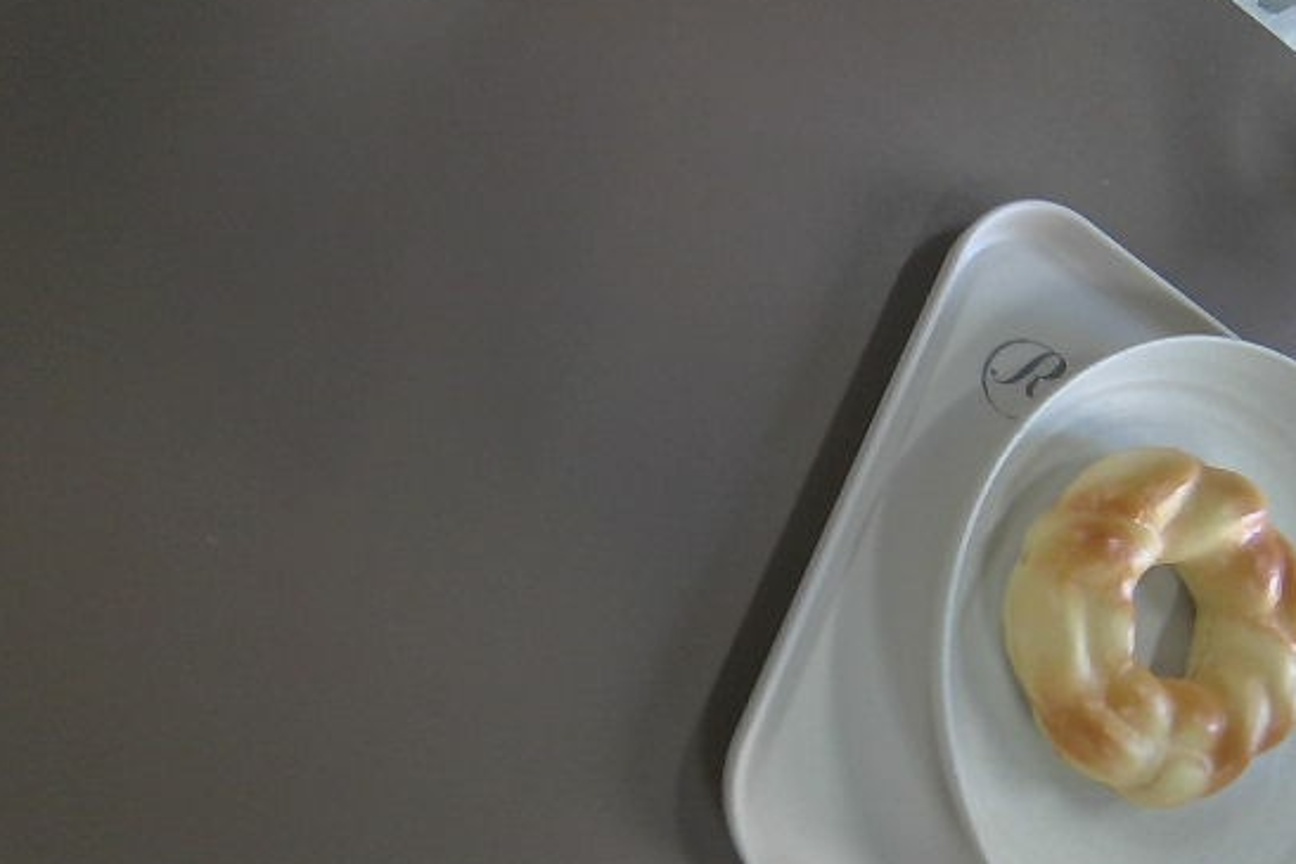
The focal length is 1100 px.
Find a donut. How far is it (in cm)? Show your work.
Position in the image: (1164, 742)
Opposite edges: (1073, 481), (1245, 767)
Span in pixels = √((1245 - 1073)² + (767 - 481)²) = 334 px
Actual span ≈ 9.8 cm
Distance from the camera = focal length × actual span / span in pixels = 1100 × 9.8 / 334 = 32.3 cm
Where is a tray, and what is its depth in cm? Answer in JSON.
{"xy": [849, 836], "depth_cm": 28.0}
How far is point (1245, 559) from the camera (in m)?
0.33
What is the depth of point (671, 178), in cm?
28.3
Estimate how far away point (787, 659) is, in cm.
28.1
